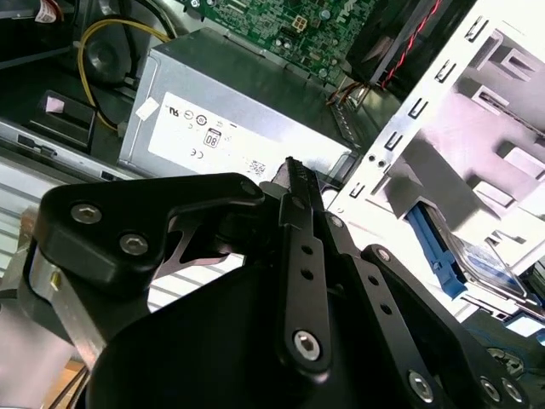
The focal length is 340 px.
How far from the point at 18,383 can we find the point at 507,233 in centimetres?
62.3

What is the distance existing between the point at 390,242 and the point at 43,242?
432 millimetres

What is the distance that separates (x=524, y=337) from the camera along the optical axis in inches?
68.85

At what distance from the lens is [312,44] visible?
31.0 centimetres

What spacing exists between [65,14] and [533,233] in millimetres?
578

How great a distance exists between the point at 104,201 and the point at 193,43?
7.67 inches

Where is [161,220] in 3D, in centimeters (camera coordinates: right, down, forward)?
(-2.8, 0.4, 8.4)

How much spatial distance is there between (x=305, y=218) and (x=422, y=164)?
0.284 metres

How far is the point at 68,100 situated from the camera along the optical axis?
0.209 meters

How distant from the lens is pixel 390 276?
10.9 centimetres

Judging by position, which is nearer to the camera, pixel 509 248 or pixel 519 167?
pixel 519 167

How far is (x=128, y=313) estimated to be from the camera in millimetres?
72

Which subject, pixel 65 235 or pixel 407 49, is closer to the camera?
pixel 65 235

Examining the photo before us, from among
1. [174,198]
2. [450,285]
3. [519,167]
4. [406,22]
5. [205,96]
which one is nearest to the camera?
[174,198]

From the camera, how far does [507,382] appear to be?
0.080 m

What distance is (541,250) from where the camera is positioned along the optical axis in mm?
445

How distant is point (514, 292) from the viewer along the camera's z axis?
0.975 ft

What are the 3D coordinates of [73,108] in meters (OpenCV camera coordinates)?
(-0.126, -0.060, 0.212)

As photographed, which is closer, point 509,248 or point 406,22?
point 406,22

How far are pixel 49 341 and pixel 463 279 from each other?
17.70 inches

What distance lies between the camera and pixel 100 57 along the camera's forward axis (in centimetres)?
32.8

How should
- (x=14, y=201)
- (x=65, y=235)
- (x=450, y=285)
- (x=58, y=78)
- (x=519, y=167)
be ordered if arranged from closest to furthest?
(x=65, y=235)
(x=450, y=285)
(x=58, y=78)
(x=519, y=167)
(x=14, y=201)

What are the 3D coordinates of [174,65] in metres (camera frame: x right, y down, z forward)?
(-0.055, -0.078, 0.191)
